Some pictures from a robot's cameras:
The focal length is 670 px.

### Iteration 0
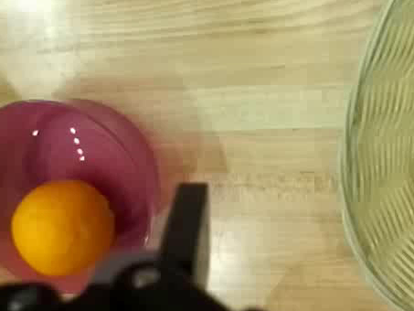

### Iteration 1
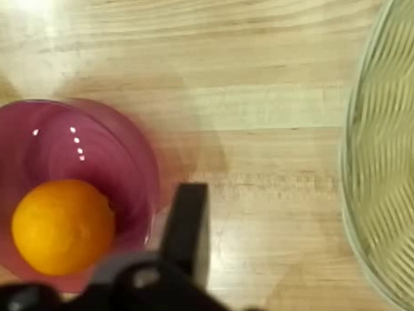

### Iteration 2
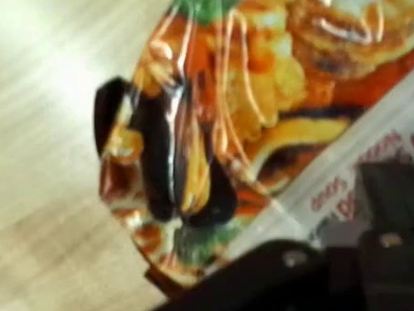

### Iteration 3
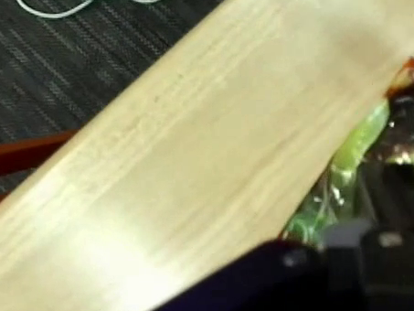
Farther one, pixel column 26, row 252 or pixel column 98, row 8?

pixel column 98, row 8

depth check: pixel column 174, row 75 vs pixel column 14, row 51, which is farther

pixel column 14, row 51

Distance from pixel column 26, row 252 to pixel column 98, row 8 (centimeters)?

116.3 cm

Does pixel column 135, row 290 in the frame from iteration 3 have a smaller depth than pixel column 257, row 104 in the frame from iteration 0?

yes

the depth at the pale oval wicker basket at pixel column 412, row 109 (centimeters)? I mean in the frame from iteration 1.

33.4 cm

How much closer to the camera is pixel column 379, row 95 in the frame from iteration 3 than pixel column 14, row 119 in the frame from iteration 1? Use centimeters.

22.8 cm

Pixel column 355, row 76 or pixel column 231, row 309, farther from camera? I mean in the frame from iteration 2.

pixel column 355, row 76

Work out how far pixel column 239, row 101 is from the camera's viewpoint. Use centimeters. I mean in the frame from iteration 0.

38.4 cm

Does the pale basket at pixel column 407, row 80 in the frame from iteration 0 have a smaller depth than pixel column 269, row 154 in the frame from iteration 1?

yes

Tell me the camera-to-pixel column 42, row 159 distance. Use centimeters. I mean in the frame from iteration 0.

43.9 cm

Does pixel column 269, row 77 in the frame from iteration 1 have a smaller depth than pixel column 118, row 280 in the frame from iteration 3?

no

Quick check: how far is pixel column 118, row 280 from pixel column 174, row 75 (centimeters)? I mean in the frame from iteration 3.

7.8 cm

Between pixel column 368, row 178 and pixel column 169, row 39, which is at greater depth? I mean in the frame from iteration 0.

pixel column 169, row 39

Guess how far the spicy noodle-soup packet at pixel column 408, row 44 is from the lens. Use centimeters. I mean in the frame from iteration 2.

15.0 cm

